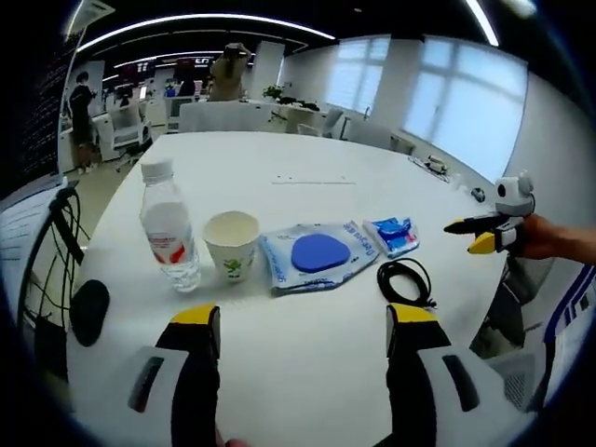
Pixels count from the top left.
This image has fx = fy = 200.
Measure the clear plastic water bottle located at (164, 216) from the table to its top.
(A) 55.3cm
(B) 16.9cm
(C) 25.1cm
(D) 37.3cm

B

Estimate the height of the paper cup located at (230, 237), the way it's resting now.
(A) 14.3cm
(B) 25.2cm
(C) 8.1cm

C

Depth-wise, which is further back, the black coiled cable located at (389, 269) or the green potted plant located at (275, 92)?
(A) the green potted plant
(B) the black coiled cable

A

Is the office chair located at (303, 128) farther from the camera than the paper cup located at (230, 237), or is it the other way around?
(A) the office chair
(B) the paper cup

A

